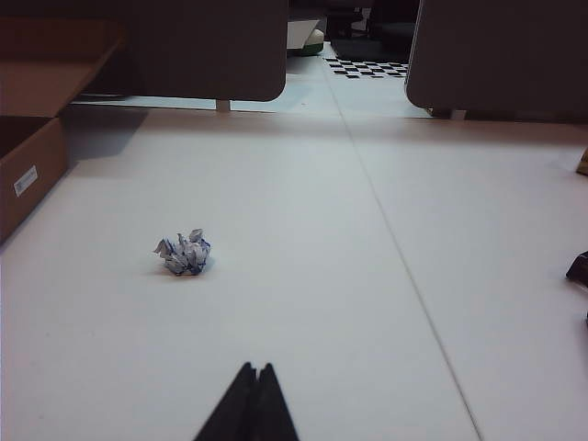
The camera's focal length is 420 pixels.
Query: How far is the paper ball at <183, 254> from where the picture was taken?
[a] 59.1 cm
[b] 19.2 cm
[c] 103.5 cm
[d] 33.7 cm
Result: d
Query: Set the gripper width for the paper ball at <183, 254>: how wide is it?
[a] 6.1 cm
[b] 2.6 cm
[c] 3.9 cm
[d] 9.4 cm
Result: c
